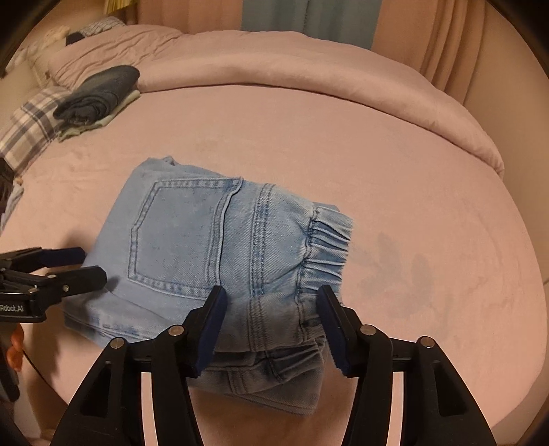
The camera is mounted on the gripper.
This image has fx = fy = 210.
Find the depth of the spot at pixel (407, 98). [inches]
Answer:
The spot at pixel (407, 98) has a depth from the camera of 13.0 in.
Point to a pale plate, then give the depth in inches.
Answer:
This image doesn't seem to have a pale plate in it.
